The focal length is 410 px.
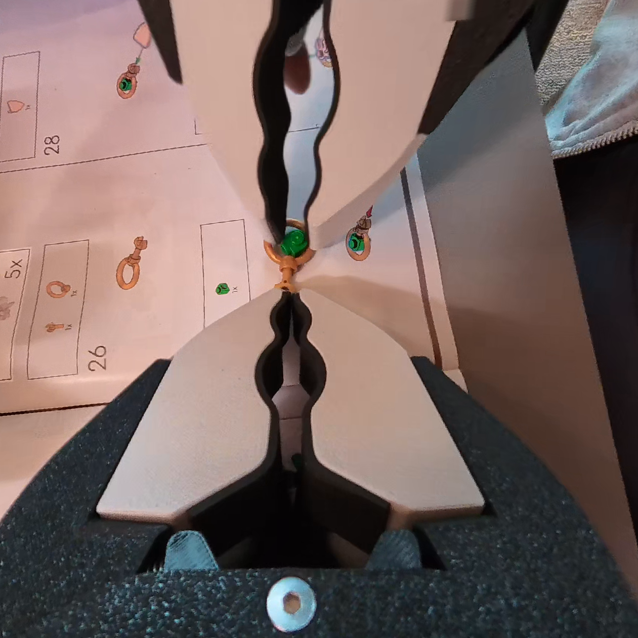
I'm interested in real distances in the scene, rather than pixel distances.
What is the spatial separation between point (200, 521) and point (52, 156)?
16.9 centimetres

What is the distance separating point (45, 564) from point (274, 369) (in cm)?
5.8

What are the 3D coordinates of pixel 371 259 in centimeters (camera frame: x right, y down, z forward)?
(1.8, -2.2, 15.1)

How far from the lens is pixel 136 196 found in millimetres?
159

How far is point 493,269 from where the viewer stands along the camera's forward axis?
0.15 metres

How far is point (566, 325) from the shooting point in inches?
5.72

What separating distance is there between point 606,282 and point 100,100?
9.43 inches

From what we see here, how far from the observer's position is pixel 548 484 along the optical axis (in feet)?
0.23

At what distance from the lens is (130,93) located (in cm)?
17.0

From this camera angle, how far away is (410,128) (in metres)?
0.10

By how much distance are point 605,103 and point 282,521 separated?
0.717 ft

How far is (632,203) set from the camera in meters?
0.20

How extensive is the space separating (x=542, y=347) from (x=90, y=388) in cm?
15.8

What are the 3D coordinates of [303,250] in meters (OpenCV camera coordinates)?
(-0.006, -0.025, 0.149)

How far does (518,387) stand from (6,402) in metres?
0.18

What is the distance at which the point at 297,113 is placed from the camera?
6.52 inches

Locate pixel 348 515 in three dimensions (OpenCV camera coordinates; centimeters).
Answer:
(0.5, 3.4, 7.0)

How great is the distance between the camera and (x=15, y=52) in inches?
6.92
